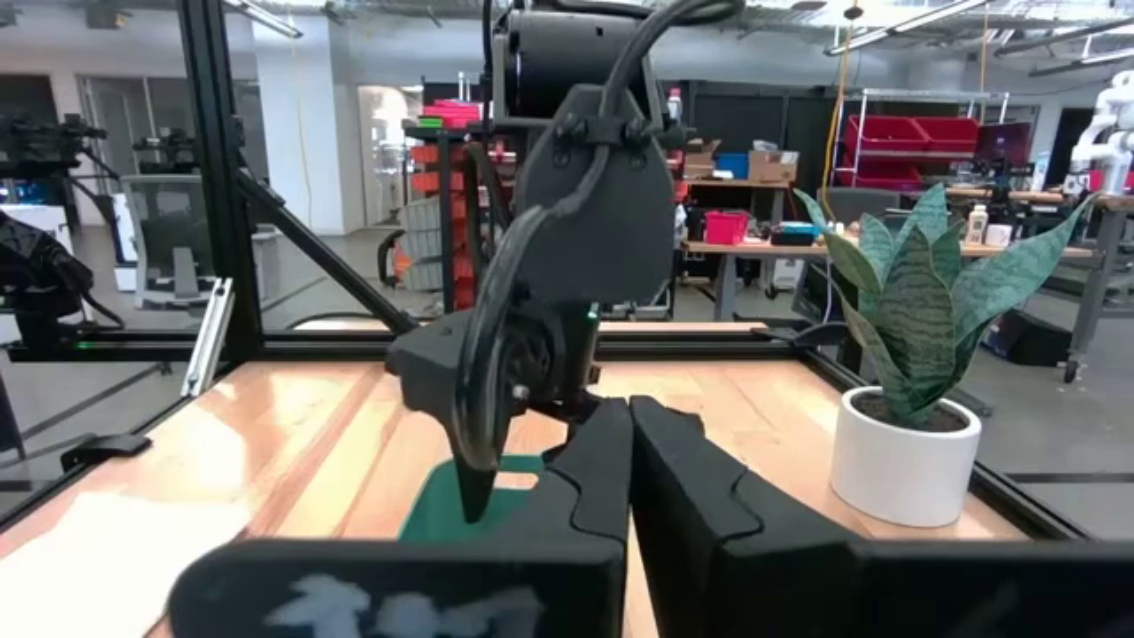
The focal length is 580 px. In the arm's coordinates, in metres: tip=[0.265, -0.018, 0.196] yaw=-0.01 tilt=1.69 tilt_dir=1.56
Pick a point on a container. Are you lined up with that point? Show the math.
Container: pixel (434, 521)
Spot straight below the gripper: below the picture
Offset right in the picture ≈ -0.093 m
Offset up in the picture ≈ 0.217 m
Picture right, in the arm's axes = (cos(yaw), sin(yaw)) = (cos(-0.01), sin(-0.01)) = (1.000, -0.010)
Picture up, in the arm's axes = (-sin(yaw), cos(yaw)) = (0.010, 1.000)
Move = offset right × picture right + offset up × picture up = -0.093 × (1.000, -0.010) + 0.217 × (0.010, 1.000) = (-0.091, 0.218) m
Target = tip + move = (0.265, -0.018) + (-0.091, 0.218) = (0.174, 0.200) m
Length of the move = √((-0.091)² + 0.218²) = 0.236 m
Lined up (within 0.02 m)? 0.236 ≥ 0.02, so no
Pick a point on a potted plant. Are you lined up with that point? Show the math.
Potted plant: pixel (931, 300)
Spot straight below the gripper: below the picture
Offset right in the picture ≈ 0.220 m
Offset up in the picture ≈ 0.257 m
Picture right, in the arm's axes = (cos(yaw), sin(yaw)) = (cos(-0.01), sin(-0.01)) = (1.000, -0.010)
Picture up, in the arm's axes = (-sin(yaw), cos(yaw)) = (0.010, 1.000)
Move = offset right × picture right + offset up × picture up = 0.220 × (1.000, -0.010) + 0.257 × (0.010, 1.000) = (0.223, 0.255) m
Target = tip + move = (0.265, -0.018) + (0.223, 0.255) = (0.488, 0.237) m
Length of the move = √(0.223² + 0.255²) = 0.339 m
Lined up (within 0.02 m)? 0.339 ≥ 0.02, so no
